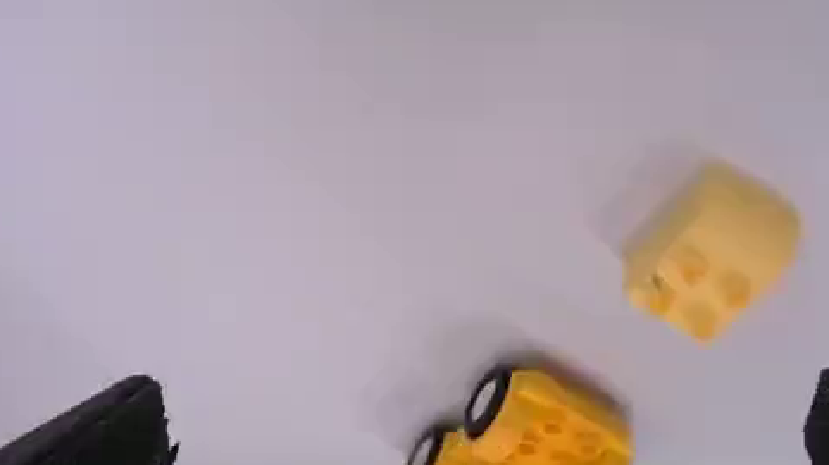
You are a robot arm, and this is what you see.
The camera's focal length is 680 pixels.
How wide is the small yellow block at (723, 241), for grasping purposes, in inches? About 2.0 in, judging by the image.
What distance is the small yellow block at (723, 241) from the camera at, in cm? Around 19.1 cm.
